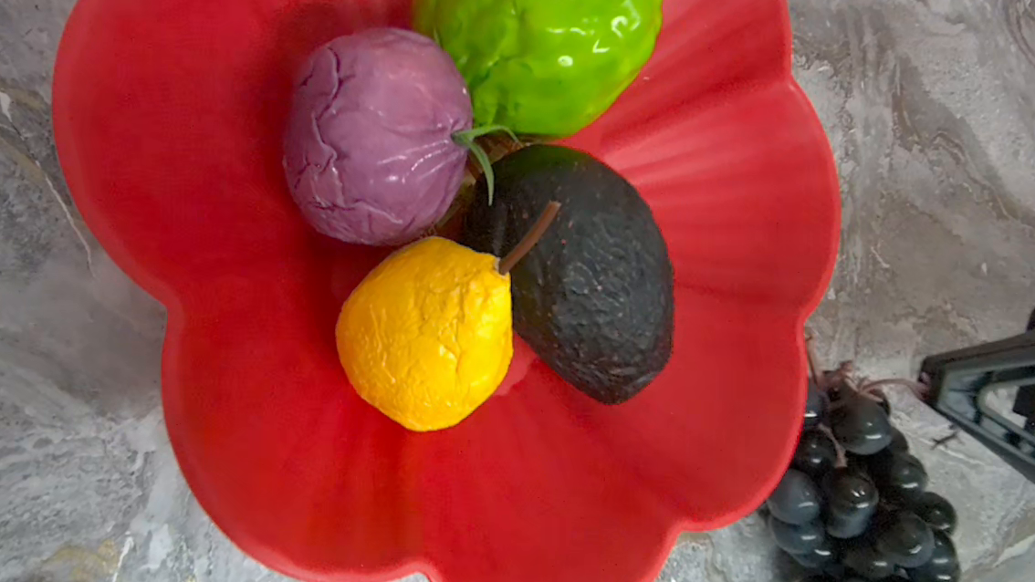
The answer for where the dark avocado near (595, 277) is vertically in the image relative to the purple fruit near (376, 140) is down.
Since the dark avocado won't move, the yellow fruit near (425, 323) must go to the right in the image to meet it.
Moving the purple fruit near (376, 140) over to the dark avocado requires a horizontal shift in the frame to the right.
